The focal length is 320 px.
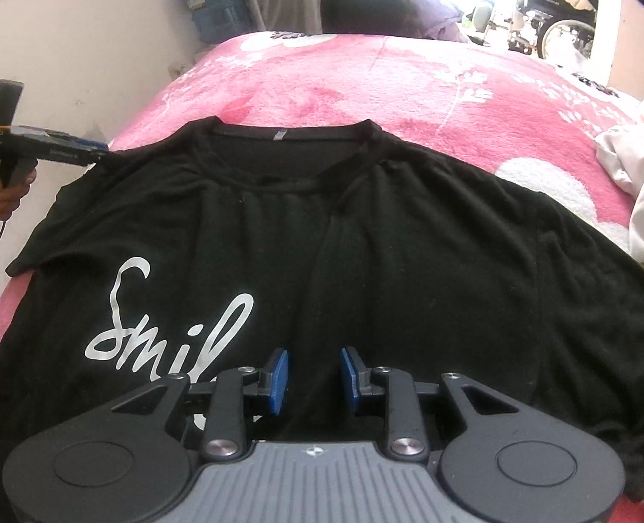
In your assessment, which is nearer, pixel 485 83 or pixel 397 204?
pixel 397 204

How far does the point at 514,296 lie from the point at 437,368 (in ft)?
0.20

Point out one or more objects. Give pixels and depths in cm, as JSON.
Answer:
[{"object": "black T-shirt", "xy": [403, 252], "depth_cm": 18.5}, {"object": "pink floral blanket", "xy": [360, 81], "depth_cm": 34.7}]

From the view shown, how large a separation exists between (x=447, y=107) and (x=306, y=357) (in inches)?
11.43

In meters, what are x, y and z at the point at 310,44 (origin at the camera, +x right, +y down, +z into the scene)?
(-0.017, -0.367, 0.447)

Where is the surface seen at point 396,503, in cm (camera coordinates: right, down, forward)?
(1.2, 3.8, 3.8)

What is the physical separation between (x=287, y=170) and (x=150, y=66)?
4.134 ft

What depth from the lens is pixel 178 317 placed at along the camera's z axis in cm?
18.6

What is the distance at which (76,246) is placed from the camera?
9.20 inches

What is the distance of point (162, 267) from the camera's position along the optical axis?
21.4 centimetres

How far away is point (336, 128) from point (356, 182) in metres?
0.09

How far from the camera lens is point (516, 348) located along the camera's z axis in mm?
136

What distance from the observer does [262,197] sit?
238 mm

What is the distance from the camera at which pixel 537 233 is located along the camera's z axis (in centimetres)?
17.5

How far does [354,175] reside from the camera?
236 millimetres

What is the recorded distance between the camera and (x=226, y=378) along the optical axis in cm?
8.7

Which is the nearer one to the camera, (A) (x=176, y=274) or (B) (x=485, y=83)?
(A) (x=176, y=274)

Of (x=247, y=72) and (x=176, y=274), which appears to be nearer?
(x=176, y=274)
